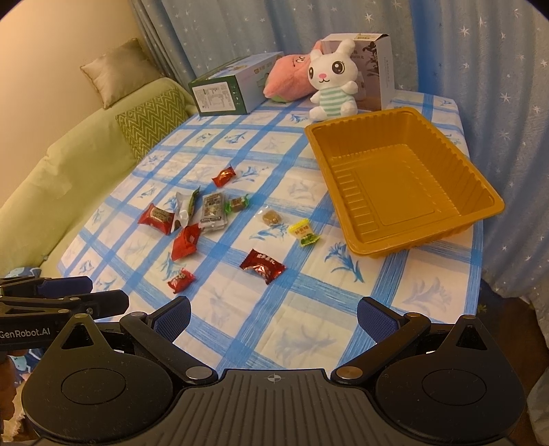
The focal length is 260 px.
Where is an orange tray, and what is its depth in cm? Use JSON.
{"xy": [403, 188], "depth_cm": 36.1}
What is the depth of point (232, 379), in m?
0.055
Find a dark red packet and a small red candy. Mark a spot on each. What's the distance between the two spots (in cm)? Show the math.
Dark red packet: pixel (261, 263), depth ≈ 32.9 cm
Small red candy: pixel (182, 281), depth ≈ 34.7 cm
Difference across the image ≈ 11.8 cm
Depth difference = 34.7 - 32.9 = 1.8 cm
Distance = √(difference across the image² + depth difference²) = √(11.8² + 1.8²) = 11.9 cm
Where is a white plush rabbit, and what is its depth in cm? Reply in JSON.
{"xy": [332, 73], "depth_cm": 44.3}
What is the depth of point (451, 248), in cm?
28.0
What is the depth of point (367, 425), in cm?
3.9
